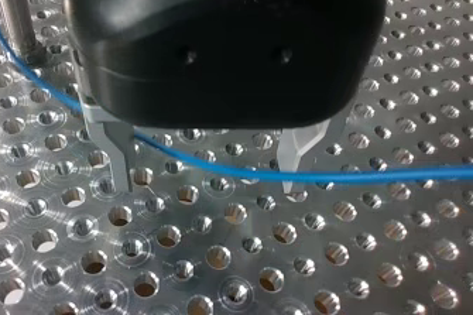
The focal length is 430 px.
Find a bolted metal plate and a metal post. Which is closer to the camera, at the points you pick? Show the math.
Bolted metal plate: at (10, 235), depth ≈ 15.6 cm
Metal post: at (24, 43), depth ≈ 19.8 cm
Compare the depths: 15.6 < 19.8
Closer to the camera: bolted metal plate
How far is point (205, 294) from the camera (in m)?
0.149
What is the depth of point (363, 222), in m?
0.171
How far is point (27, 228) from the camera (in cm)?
15.8
